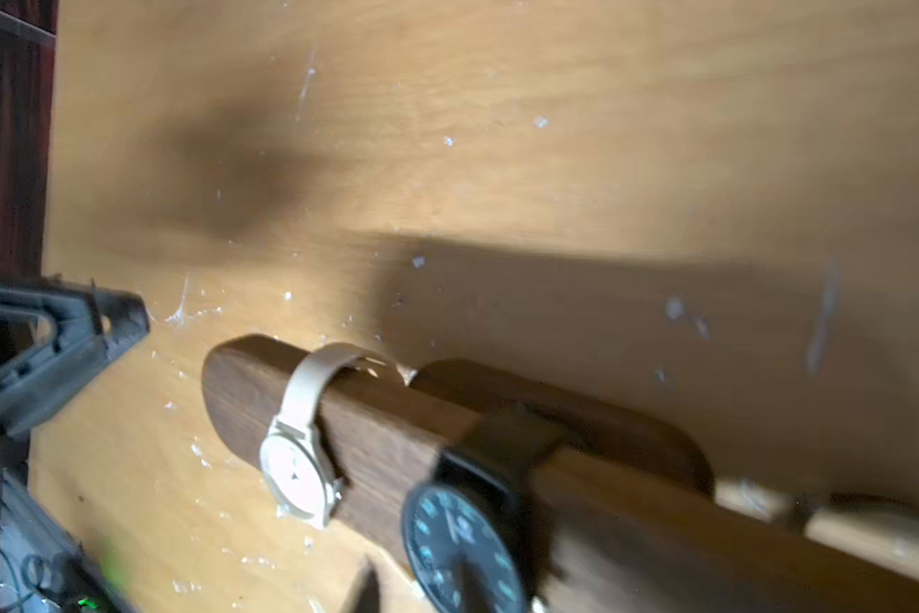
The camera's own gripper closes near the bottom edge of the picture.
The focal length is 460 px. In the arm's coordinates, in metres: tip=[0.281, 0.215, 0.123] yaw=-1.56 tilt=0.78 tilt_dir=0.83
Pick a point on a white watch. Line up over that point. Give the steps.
White watch: pixel (300, 476)
Spot straight below the gripper: (466, 551)
Offset right in the picture ≈ -0.066 m
Offset up in the picture ≈ 0.006 m
Picture right, in the arm's axes = (cos(yaw), sin(yaw)) = (cos(-1.56), sin(-1.56)) = (0.011, -1.000)
Picture up, in the arm's axes = (-sin(yaw), cos(yaw)) = (1.000, 0.011)
Move = offset right · picture right + offset up · picture up = -0.066 · (0.011, -1.000) + 0.006 · (1.000, 0.011) = (0.005, 0.066) m
New position = tip + move = (0.281, 0.215) + (0.005, 0.066) = (0.286, 0.281) m
Distance to move = √(0.005² + 0.066²) = 0.066 m
Already lined up (within 0.02 m)? 0.066 ≥ 0.02, so no
